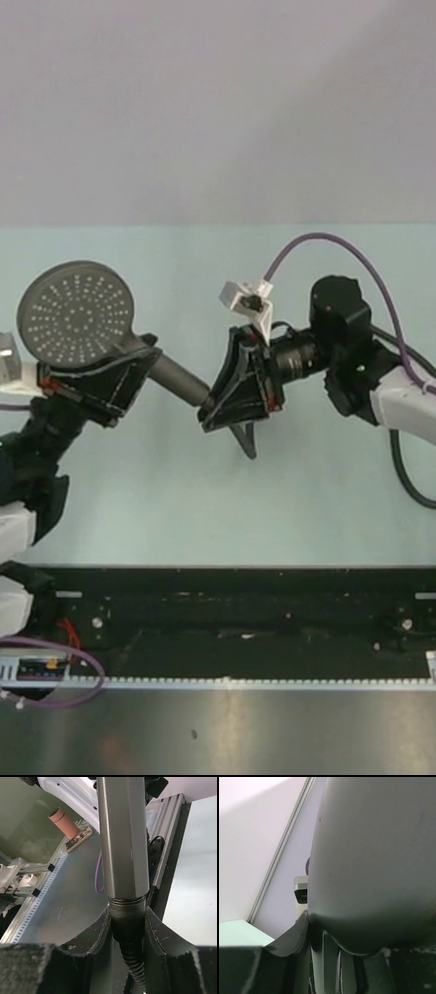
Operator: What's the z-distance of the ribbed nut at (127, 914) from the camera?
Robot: 11.5 cm.
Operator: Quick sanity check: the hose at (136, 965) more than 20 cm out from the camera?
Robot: No.
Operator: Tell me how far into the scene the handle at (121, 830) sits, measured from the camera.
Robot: 10.2 cm.
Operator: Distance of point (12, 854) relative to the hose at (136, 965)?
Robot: 225.3 cm.
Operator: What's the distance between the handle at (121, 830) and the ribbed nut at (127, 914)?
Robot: 4.8 cm.
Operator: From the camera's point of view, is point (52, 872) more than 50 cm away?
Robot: Yes.
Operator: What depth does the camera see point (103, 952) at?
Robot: 6.7 cm.
